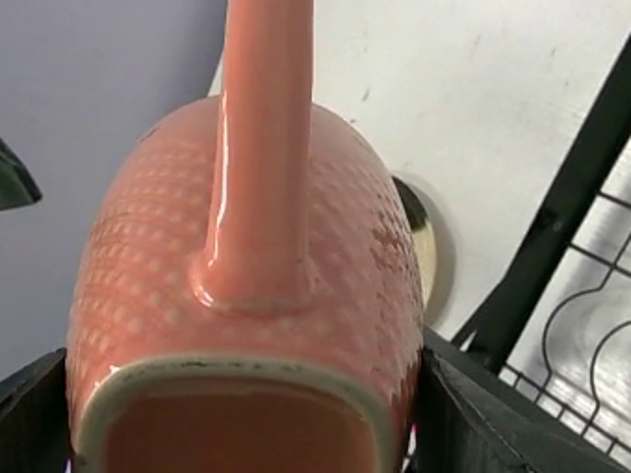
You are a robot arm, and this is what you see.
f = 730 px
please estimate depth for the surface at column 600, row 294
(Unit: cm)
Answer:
Around 46.4 centimetres
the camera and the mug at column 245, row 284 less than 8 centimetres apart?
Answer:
No
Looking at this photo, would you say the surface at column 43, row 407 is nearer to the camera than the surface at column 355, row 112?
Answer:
Yes
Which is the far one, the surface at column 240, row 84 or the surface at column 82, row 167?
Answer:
The surface at column 82, row 167
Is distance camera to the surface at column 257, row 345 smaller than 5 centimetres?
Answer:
No
